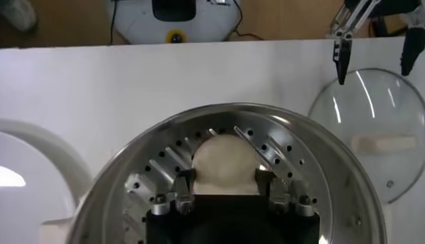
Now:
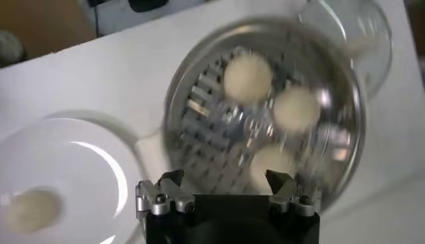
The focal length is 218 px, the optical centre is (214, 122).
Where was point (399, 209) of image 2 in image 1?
out of view
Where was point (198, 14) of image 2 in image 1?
[205, 52]
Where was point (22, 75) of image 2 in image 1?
out of view
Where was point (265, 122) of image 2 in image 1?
hidden
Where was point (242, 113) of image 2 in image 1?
hidden
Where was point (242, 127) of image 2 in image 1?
hidden
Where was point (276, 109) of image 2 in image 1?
hidden
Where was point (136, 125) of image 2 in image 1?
[89, 161]
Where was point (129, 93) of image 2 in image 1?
[94, 120]
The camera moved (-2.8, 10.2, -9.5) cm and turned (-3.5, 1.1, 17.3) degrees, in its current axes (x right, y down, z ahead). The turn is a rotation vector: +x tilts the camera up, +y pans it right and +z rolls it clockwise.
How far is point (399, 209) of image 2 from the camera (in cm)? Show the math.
Same point in image 1: out of view, so can't triangulate
Depth by eye ≈ 59.9 cm
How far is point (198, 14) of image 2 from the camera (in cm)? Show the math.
Same point in image 1: (205, 52)
Lens distortion: small
With the camera's turn undone = (205, 52) rotated by (3.5, -1.1, -17.3) degrees = (178, 44)
Parallax in y = 44 - 14 = 30 px
Pixels from centre = 44 - 122 = -78 px
Depth = (focal length * move down - pixels from centre * move ahead) / parallax = (218 * 10.2 - (-78) * (-9.5)) / 30 = (2223.6 - 741) / 30 = 1482.6 / 30 = 49.4 cm
